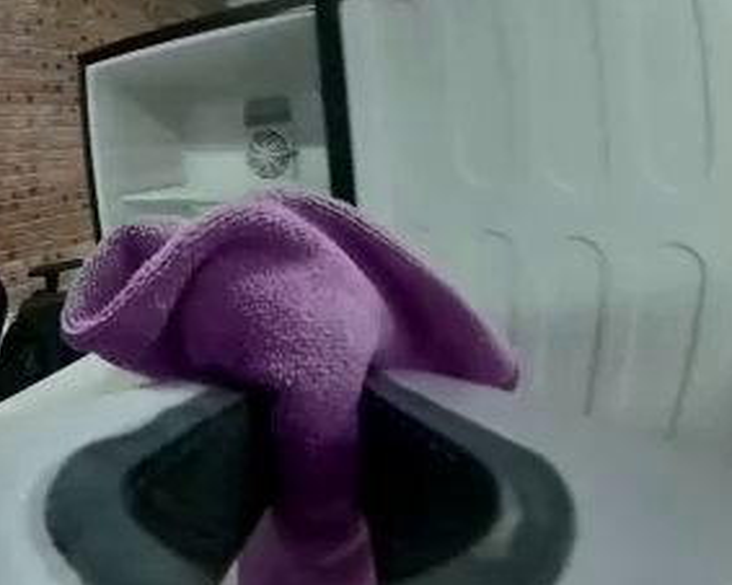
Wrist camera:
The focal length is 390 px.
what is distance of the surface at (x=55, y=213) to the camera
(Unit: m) The z-distance from the camera to the surface at (x=55, y=213) is 1.541 m.
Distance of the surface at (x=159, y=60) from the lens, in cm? The camera is separated from the surface at (x=159, y=60) by 39.6 cm.
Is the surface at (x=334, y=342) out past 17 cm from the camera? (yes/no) no
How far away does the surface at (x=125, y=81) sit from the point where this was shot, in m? The range from the camera to the surface at (x=125, y=81) is 0.440 m.
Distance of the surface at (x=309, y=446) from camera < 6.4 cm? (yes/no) no
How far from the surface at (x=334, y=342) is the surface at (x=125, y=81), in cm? The Euclidean distance from the surface at (x=125, y=81) to the surface at (x=334, y=342) measures 57.5 cm.
